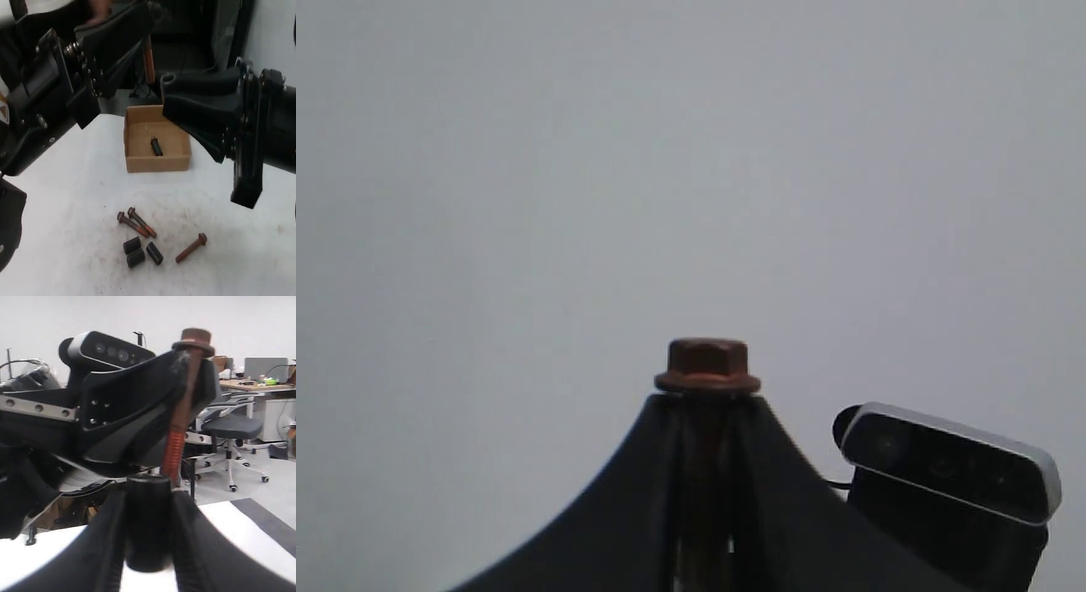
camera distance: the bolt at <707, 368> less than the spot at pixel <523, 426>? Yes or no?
Yes.
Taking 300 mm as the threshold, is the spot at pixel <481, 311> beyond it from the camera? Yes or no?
Yes.
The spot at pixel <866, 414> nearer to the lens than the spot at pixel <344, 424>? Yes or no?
Yes.
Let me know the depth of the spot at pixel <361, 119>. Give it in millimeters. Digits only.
654
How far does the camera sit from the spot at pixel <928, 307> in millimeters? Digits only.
549
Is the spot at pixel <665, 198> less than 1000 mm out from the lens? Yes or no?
Yes.
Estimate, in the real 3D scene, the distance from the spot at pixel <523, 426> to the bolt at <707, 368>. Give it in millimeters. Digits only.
567
